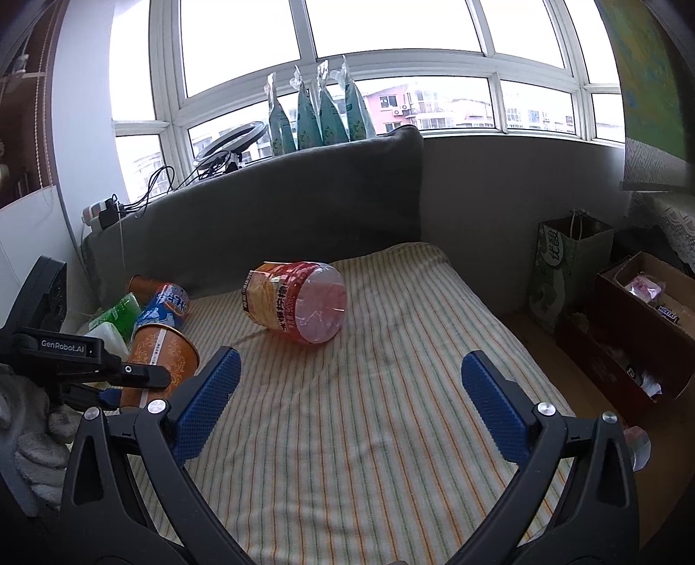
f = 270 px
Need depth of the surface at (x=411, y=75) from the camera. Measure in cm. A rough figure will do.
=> 94
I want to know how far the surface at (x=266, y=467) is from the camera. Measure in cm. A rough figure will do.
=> 15
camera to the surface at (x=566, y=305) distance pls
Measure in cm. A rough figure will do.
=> 43
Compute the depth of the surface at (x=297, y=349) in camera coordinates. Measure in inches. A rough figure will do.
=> 11
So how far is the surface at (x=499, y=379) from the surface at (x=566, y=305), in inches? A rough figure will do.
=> 21
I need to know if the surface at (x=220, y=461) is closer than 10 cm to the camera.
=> No
